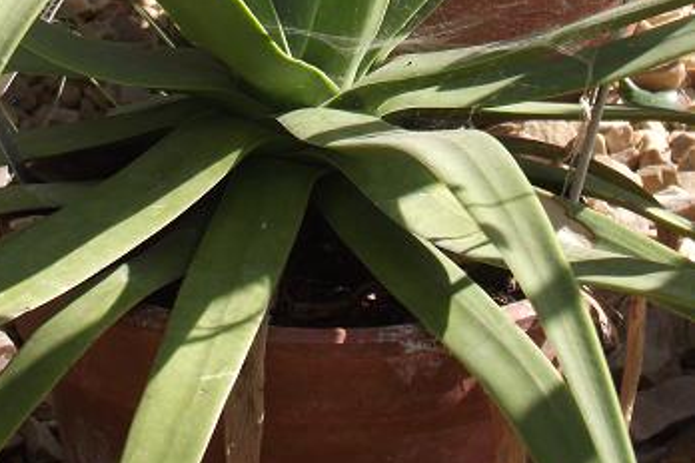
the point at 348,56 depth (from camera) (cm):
159.8
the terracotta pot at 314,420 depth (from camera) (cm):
149.1
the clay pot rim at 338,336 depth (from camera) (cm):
147.1
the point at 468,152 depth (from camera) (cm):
141.8
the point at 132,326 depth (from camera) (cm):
150.0
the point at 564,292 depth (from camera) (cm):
136.8
